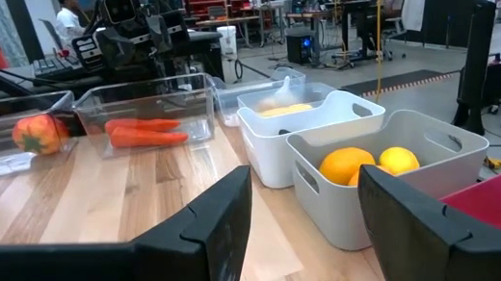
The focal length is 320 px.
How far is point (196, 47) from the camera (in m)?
1.167
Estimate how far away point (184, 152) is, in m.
0.538
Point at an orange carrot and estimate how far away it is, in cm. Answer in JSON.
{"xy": [127, 138], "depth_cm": 56.3}
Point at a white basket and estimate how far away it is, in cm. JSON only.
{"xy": [413, 131], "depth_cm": 42.7}
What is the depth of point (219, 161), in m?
0.499
